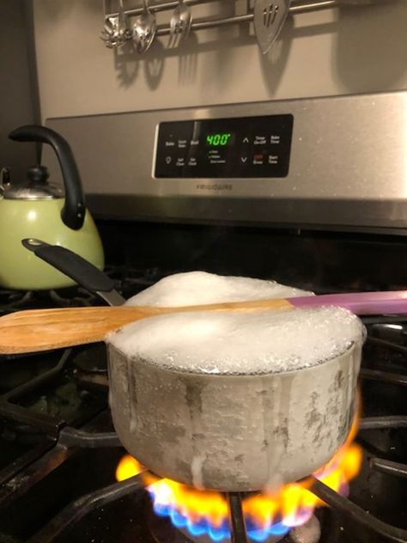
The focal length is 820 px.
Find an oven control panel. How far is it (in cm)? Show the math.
Position in the image: (225, 147)
Edge pixels: (156, 152), (290, 143)
Size in the image = sqrt((290 - 156)^2 + (152 - 143)^2) = 134 px
True size: about 19.9 cm
Depth = focal length * true size / size in the image = 820 * 19.9 / 134 = 121.8 cm
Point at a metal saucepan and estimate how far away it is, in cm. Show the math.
Position in the image: (233, 419)
Edge pixels: (114, 417), (351, 422)
Size in the image = sqrt((351 - 114)^2 + (422 - 417)^2) = 237 px
True size: about 18.0 cm
Depth = focal length * true size / size in the image = 820 * 18.0 / 237 = 62.3 cm
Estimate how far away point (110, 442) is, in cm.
74.7
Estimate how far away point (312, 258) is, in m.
1.202
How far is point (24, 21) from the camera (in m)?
1.559
